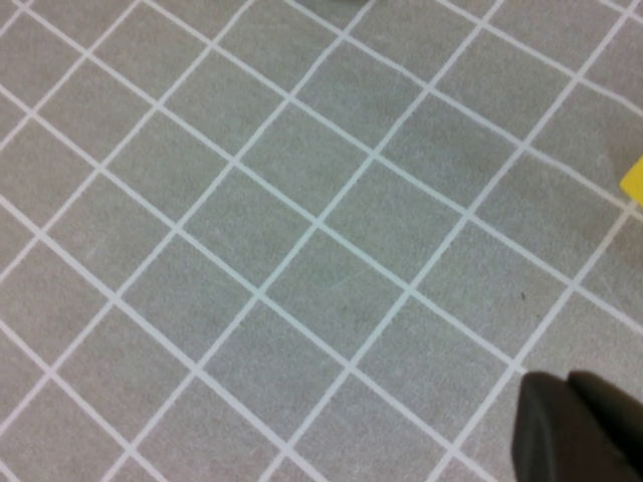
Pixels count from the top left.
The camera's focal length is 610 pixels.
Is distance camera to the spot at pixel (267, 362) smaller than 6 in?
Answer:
no
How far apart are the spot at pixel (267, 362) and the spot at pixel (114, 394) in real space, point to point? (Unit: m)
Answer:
Straight line: 0.064 m.
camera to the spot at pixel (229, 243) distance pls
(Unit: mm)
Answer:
Somewhere near 260 mm.
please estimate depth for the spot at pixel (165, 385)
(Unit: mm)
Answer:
It's roughly 246 mm from the lens.
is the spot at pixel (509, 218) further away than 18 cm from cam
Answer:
yes
